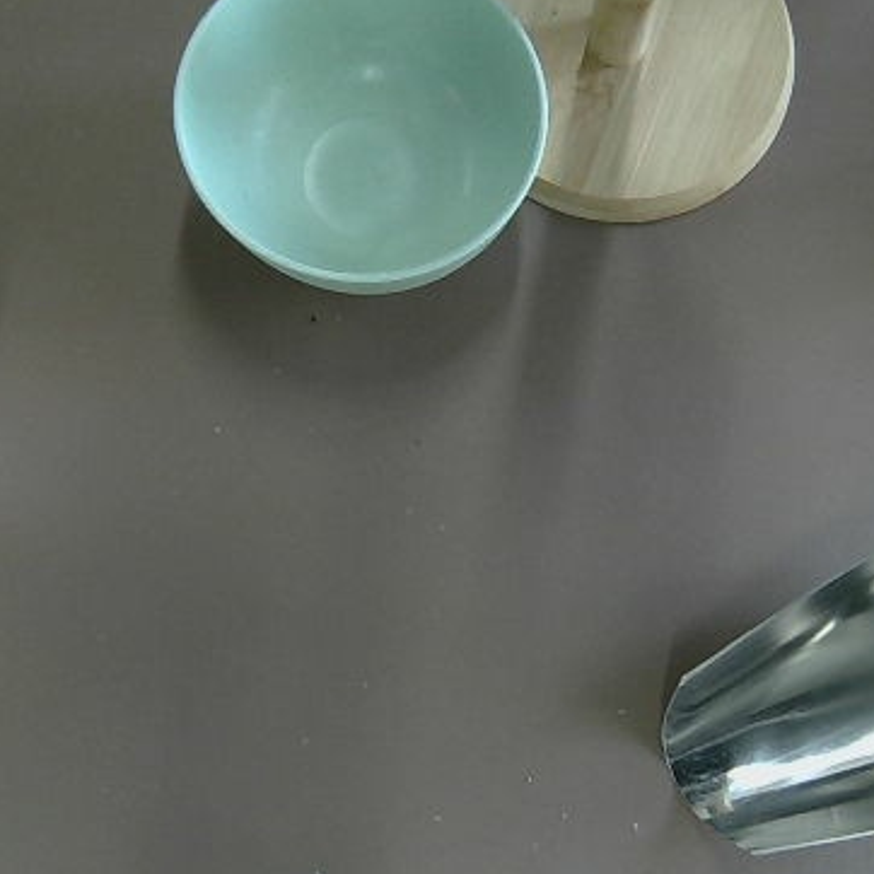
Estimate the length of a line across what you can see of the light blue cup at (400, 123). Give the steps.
Actual size ≈ 13.3 cm
Edges: (177, 123), (544, 123)
Apparent size = 544 − 177 = 367 px
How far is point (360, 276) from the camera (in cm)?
39.3
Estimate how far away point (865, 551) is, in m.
0.448
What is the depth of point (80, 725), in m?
0.418
